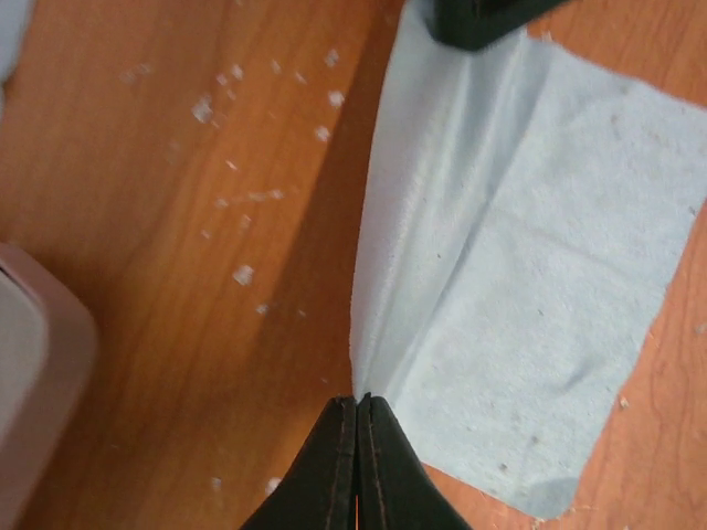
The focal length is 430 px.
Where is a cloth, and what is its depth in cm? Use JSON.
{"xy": [536, 190], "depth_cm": 13.8}
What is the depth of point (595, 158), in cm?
13.7
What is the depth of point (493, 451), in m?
0.135
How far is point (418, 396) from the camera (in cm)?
13.7
